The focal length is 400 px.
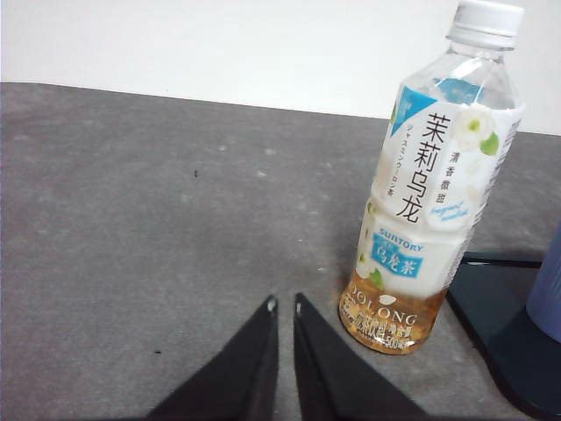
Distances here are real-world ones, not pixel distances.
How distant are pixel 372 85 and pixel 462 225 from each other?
0.569 meters

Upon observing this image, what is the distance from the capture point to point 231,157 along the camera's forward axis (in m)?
0.512

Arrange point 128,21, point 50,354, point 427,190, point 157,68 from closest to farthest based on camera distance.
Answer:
point 427,190 < point 50,354 < point 128,21 < point 157,68

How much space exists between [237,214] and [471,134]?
0.257m

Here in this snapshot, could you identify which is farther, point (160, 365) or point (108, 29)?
point (108, 29)

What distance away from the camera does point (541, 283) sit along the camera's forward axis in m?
0.309

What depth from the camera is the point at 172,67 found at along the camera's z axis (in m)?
0.669

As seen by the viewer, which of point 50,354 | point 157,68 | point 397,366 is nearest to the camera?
point 50,354

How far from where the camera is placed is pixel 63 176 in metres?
0.414

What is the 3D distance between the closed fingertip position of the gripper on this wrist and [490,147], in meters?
0.123

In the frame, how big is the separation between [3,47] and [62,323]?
1.913ft

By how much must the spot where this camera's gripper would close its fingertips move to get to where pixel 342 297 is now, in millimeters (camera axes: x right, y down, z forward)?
(39, 34, 168)

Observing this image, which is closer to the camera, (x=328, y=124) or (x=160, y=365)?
(x=160, y=365)

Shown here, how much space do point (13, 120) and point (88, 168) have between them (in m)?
0.177

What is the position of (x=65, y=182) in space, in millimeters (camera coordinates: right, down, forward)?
(-224, -29, 404)

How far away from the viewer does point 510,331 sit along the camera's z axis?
0.994 feet

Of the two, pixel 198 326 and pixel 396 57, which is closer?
pixel 198 326

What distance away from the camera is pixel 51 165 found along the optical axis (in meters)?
0.431

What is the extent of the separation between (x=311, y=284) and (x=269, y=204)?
0.128 meters

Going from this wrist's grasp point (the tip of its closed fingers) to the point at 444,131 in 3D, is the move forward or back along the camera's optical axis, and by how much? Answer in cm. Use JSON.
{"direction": "forward", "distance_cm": 6.2}

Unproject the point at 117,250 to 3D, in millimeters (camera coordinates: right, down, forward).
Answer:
(-139, 32, 326)

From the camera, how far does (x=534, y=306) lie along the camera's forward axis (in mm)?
315

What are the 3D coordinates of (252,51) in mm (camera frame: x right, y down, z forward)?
(-59, -267, 667)

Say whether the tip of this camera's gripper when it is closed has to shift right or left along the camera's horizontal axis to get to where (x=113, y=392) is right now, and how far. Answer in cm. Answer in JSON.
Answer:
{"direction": "left", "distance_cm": 9.8}

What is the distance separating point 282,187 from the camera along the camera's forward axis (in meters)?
0.462

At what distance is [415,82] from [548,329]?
0.229 m

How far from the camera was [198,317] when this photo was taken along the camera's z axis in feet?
0.911
